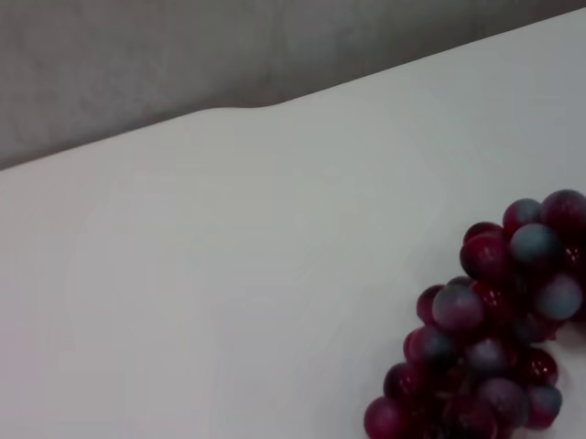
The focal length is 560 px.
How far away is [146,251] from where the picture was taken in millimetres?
334

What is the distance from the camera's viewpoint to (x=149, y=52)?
408 mm

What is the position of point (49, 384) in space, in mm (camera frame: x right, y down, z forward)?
(-116, 80, 277)

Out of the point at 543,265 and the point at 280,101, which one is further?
the point at 280,101

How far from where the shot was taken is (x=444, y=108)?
0.38 meters

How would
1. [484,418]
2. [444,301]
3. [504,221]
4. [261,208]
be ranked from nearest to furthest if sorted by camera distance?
[484,418], [444,301], [504,221], [261,208]

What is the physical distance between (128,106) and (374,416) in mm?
314

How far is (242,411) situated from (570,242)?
0.15 m

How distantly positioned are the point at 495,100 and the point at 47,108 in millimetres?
317

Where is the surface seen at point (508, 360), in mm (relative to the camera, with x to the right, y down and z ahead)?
(81, 51, 206)

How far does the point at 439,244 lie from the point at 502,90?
152 mm

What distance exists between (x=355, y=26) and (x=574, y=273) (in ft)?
0.96

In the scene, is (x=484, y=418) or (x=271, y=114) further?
(x=271, y=114)

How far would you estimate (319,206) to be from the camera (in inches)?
13.22

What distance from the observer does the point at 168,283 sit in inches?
12.29

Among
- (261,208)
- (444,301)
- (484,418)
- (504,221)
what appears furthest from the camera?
(261,208)

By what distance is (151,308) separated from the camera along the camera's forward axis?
30.0 cm

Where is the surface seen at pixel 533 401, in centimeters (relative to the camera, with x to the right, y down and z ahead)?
(9.0, 6.6, 20.6)

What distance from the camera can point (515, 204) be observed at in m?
0.24

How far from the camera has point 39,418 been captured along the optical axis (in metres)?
0.26

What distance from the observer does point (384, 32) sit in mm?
453

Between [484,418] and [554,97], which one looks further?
[554,97]

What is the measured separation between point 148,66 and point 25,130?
0.10m
